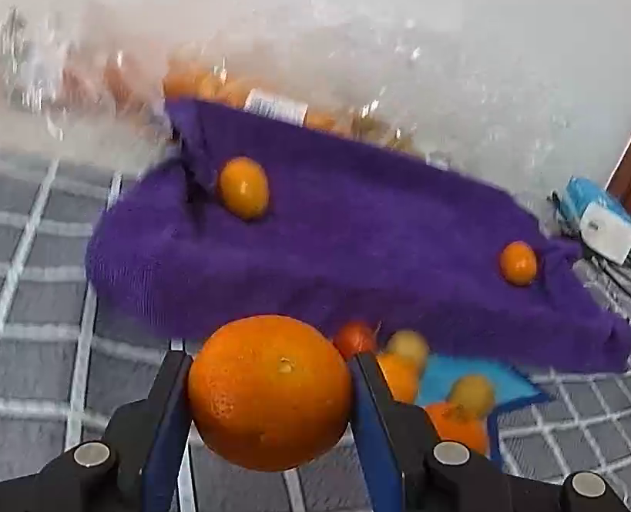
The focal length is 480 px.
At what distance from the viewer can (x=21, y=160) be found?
25.1cm

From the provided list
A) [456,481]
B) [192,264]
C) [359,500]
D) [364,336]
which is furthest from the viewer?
[364,336]

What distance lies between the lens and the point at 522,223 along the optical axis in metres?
0.43

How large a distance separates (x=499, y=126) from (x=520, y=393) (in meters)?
0.36

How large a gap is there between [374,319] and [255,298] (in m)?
0.07

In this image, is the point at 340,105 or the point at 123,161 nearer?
the point at 123,161

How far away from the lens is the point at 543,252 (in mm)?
390

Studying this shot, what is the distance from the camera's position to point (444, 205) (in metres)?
0.44

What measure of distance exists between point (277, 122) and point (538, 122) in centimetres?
33.2

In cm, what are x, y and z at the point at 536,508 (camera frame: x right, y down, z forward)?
(3.9, 4.3, 6.7)

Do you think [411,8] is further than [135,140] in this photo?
Yes

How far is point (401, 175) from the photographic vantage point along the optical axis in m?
0.43

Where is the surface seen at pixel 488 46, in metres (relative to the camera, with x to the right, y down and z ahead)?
(0.230, -0.269, 0.546)

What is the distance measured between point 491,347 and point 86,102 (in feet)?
1.05

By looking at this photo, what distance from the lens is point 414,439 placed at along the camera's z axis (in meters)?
0.08

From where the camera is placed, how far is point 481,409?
220 millimetres

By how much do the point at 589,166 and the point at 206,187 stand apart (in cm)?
68.7

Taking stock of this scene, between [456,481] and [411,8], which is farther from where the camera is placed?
[411,8]

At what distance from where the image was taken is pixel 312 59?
467 mm

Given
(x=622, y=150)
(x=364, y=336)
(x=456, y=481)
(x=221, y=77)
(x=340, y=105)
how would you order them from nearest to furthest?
(x=456, y=481), (x=364, y=336), (x=221, y=77), (x=340, y=105), (x=622, y=150)

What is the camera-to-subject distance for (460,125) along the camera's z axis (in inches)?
20.23

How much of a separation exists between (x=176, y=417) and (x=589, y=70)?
2.427ft

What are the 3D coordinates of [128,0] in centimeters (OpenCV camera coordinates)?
(-19.7, -27.8, 43.0)
